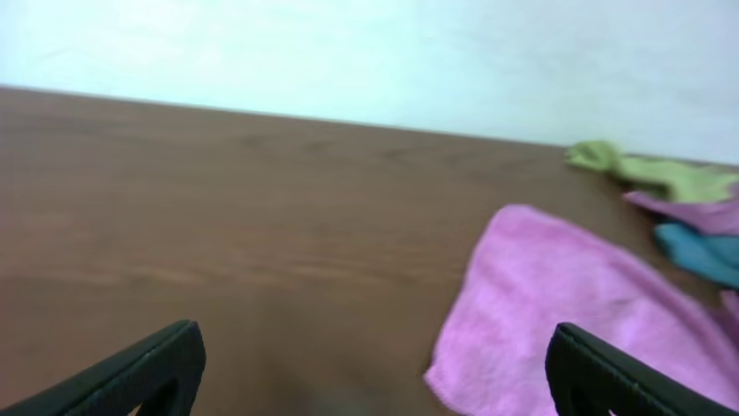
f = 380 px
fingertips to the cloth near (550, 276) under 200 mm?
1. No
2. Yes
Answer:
1
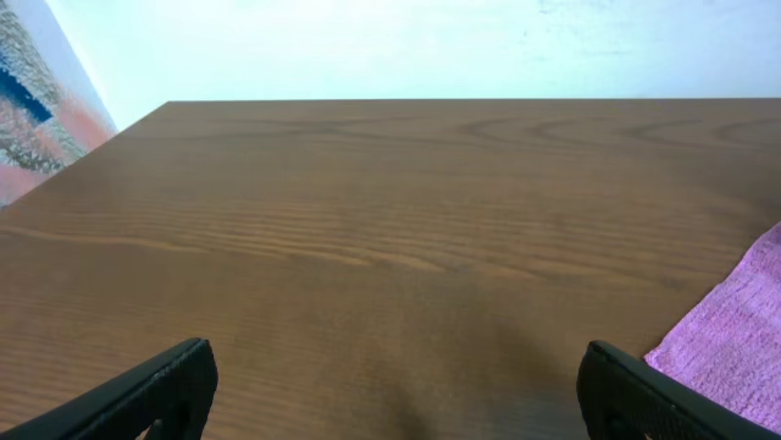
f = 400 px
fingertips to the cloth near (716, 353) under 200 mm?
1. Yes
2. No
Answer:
2
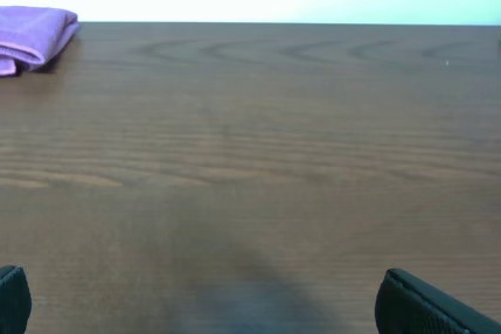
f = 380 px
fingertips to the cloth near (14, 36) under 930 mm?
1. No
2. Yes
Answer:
2
